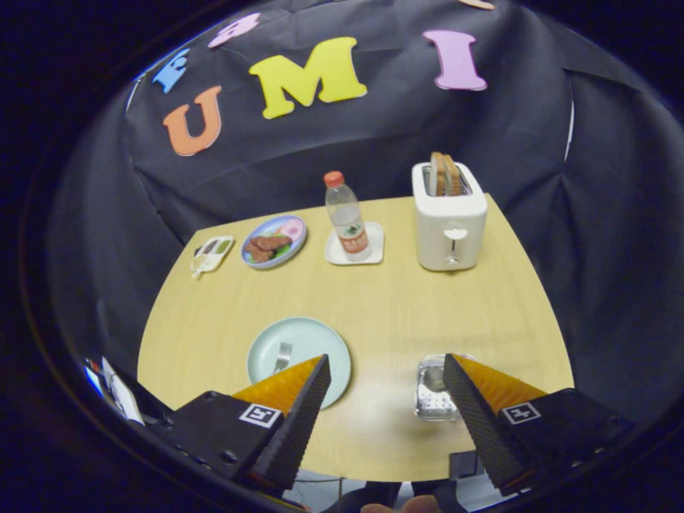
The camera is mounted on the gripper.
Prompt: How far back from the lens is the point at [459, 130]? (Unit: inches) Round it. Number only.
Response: 21

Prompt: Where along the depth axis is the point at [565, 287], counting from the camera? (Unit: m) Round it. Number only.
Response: 0.52

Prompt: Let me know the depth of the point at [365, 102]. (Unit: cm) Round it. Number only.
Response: 53

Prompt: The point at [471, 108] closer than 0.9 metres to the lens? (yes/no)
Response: Yes.

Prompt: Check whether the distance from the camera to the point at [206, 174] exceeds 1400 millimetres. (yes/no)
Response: No.

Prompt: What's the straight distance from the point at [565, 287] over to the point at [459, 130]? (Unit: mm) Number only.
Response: 745

